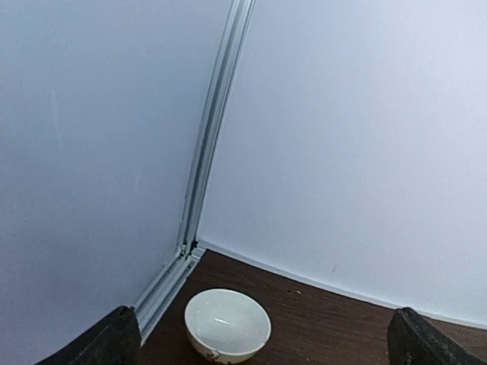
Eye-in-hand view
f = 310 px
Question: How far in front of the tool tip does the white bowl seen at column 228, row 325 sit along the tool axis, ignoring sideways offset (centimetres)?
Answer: The axial distance from the jaws to the white bowl seen at column 228, row 325 is 21.4 cm.

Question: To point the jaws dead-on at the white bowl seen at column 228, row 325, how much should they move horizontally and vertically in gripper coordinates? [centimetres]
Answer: In the gripper frame, pointing the fingers straight at the white bowl seen at column 228, row 325 calls for a shift of 5.2 cm to the left and 28.5 cm down.

